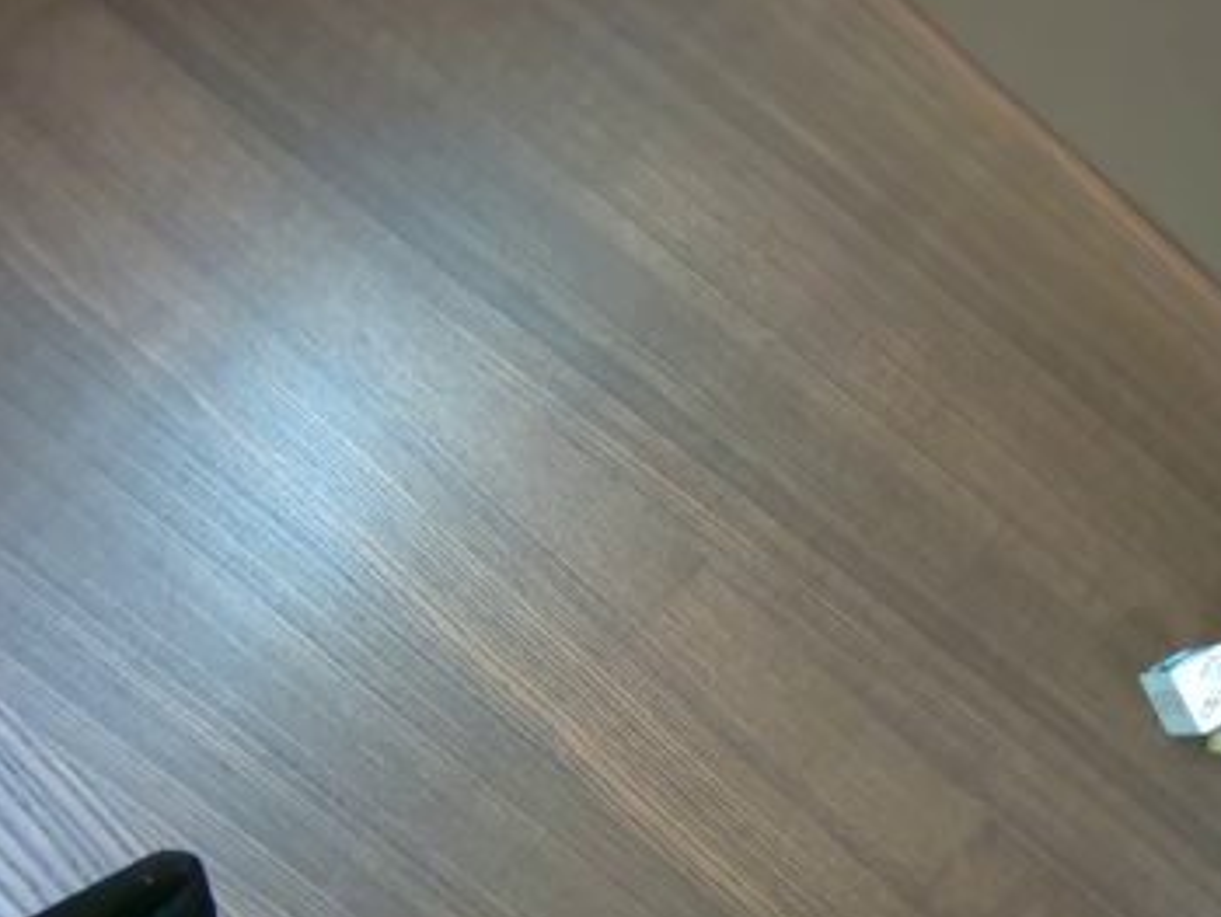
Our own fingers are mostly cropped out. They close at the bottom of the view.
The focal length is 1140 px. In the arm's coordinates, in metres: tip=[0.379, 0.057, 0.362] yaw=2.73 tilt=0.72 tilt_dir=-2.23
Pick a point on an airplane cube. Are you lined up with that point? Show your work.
Airplane cube: at (1198, 695)
Where the gripper would land if it went straight down: (577, 811)
Offset right in the picture ≈ 0.262 m
Offset up in the picture ≈ 0.049 m
Picture right, in the arm's axes = (cos(yaw), sin(yaw)) = (cos(2.73), sin(2.73)) = (-0.916, 0.400)
Picture up, in the arm's axes = (-sin(yaw), cos(yaw)) = (-0.400, -0.916)
Move = offset right · picture right + offset up · picture up = 0.262 · (-0.916, 0.400) + 0.049 · (-0.400, -0.916) = (-0.260, 0.060) m
Goal = tip + move = (0.379, 0.057) + (-0.260, 0.060) = (0.119, 0.117) m
Distance to move = √((-0.260)² + 0.060²) = 0.267 m
Lined up (within 0.02 m)? 0.267 ≥ 0.02, so no
